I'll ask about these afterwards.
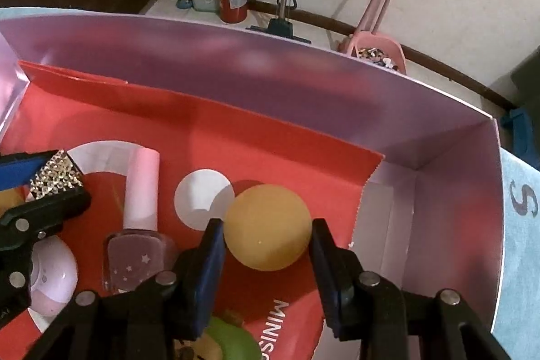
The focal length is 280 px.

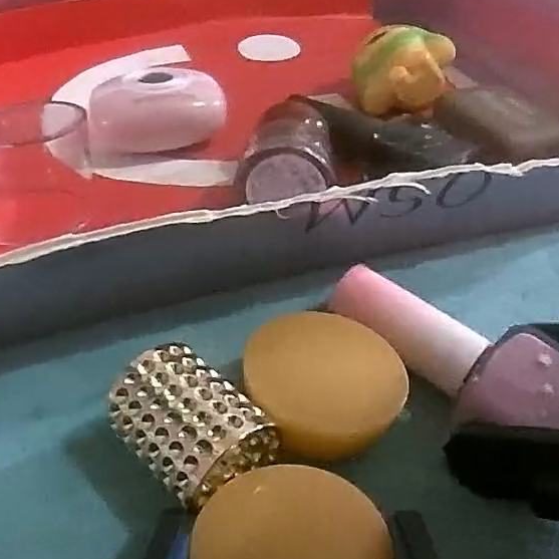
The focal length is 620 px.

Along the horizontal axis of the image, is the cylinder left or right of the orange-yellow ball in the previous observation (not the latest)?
Left

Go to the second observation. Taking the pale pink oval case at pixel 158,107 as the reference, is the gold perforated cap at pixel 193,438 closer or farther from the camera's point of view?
Closer

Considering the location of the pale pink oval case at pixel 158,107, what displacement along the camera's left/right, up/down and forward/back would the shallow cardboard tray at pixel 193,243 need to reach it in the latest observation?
Left by 2.3cm, up by 6.2cm and forward by 6.0cm

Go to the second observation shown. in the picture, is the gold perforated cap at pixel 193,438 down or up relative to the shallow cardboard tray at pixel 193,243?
Down

